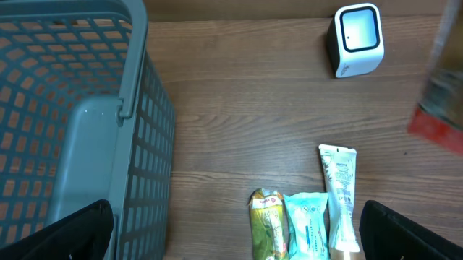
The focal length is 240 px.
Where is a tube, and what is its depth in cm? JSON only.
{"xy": [338, 156], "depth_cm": 45.3}
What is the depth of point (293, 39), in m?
0.558
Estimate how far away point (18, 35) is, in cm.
33.6
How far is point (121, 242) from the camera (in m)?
0.225
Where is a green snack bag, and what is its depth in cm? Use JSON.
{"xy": [265, 202], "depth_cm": 42.1}
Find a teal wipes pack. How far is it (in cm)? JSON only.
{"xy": [306, 204], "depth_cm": 42.8}
